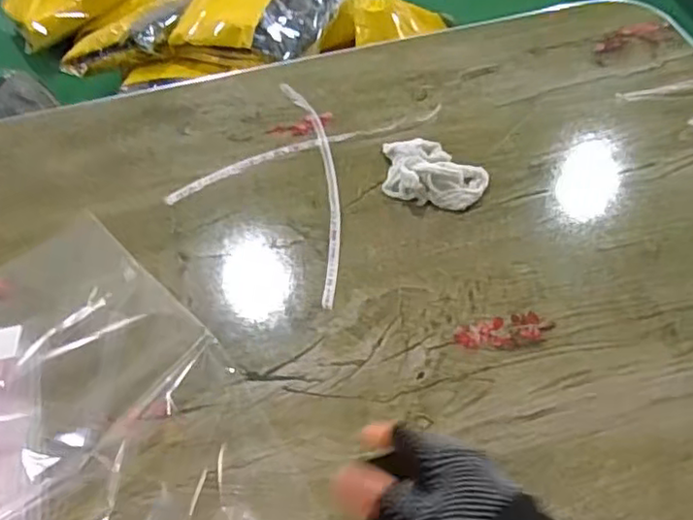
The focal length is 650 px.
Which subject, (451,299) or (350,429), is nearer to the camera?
(350,429)

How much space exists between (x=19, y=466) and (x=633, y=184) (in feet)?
1.81

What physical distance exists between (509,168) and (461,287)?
0.15 metres

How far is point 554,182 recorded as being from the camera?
0.60 meters

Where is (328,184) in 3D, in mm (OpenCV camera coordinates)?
(-17, -69, 598)

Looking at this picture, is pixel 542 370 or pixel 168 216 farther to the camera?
pixel 168 216

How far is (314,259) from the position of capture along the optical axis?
1.802 ft

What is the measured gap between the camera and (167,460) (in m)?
0.44

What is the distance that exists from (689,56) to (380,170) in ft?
1.18

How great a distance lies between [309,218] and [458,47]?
29.0 centimetres

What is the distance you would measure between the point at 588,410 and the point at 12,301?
1.476 feet

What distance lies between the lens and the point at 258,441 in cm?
44.8

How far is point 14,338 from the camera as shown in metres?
0.48

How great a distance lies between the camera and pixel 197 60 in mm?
1177

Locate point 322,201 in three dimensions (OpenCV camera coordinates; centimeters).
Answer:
(-2.2, -5.3, 58.6)

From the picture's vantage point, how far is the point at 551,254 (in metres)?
0.55

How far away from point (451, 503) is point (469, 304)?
21.5 cm

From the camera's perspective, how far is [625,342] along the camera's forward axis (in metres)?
0.50

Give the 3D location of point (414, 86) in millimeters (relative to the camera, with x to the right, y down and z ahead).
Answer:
(70, -180, 687)

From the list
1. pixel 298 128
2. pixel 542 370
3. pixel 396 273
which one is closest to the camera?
pixel 542 370

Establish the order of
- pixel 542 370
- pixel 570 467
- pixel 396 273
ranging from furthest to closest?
pixel 396 273, pixel 542 370, pixel 570 467

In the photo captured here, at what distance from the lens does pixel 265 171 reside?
0.61 meters

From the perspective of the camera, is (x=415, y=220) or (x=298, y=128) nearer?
(x=415, y=220)
